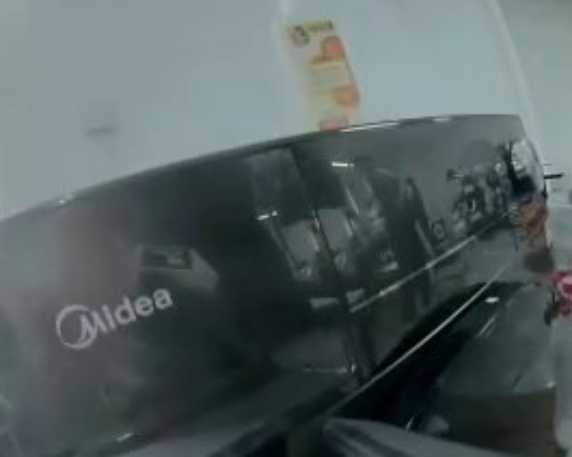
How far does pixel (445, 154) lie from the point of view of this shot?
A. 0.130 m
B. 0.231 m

B

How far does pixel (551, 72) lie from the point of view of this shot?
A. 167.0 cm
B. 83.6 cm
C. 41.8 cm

A

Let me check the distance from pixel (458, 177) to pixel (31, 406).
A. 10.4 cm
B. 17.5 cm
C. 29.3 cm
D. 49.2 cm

C

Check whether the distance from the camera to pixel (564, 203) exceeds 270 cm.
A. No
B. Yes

A

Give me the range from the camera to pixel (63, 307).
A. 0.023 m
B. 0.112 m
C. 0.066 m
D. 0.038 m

B

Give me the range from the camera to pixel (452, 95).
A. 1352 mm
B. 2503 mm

A

